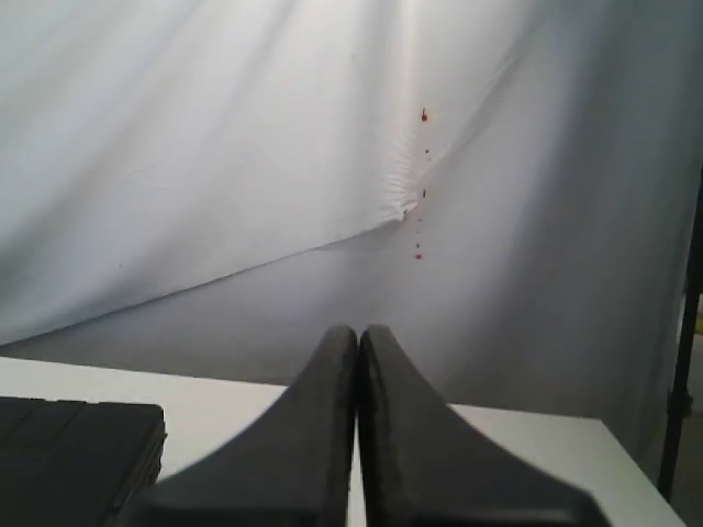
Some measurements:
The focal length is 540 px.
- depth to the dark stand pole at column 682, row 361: 93 cm
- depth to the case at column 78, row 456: 44 cm
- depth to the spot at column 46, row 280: 103 cm
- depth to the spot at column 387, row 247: 100 cm
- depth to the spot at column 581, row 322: 101 cm
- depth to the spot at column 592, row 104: 93 cm
